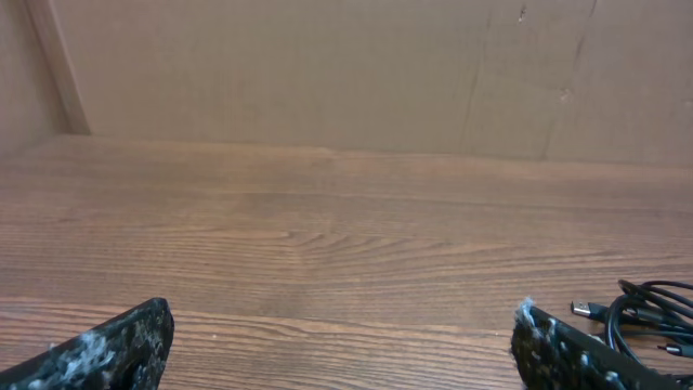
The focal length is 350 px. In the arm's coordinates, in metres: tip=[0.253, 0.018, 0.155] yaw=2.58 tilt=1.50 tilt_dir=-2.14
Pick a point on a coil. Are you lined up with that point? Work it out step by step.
Coil: pixel (648, 309)
Going straight down, the gripper lands: below the image
Error right in the image ≈ 0.246 m
Error up in the image ≈ 0.130 m
Image right, in the arm's axes = (cos(yaw), sin(yaw)) = (cos(2.58), sin(2.58)) = (-0.846, 0.533)
Image up, in the arm's axes = (-sin(yaw), cos(yaw)) = (-0.533, -0.846)
Move = error right × image right + error up × image up = 0.246 × (-0.846, 0.533) + 0.130 × (-0.533, -0.846) = (-0.277, 0.021) m
Goal = tip + move = (0.253, 0.018) + (-0.277, 0.021) = (-0.024, 0.039) m
Distance to move = √((-0.277)² + 0.021²) = 0.278 m
Lined up (within 0.02 m)? 0.278 ≥ 0.02, so no
